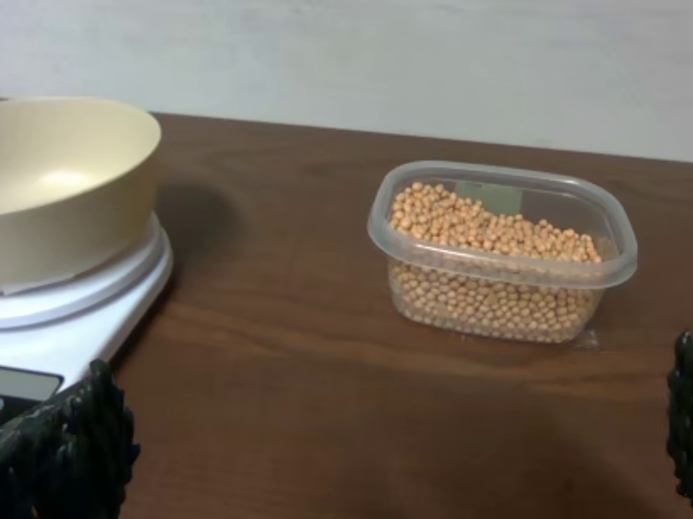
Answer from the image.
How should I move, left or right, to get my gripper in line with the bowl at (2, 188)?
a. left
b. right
a
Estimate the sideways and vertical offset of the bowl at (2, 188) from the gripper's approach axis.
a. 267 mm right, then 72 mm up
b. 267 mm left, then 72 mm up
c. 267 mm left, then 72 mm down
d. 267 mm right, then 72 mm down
c
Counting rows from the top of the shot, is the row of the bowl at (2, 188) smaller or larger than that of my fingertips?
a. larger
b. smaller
b
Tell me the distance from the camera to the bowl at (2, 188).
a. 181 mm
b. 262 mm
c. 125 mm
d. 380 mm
d
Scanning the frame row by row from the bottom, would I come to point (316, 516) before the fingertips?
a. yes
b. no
a
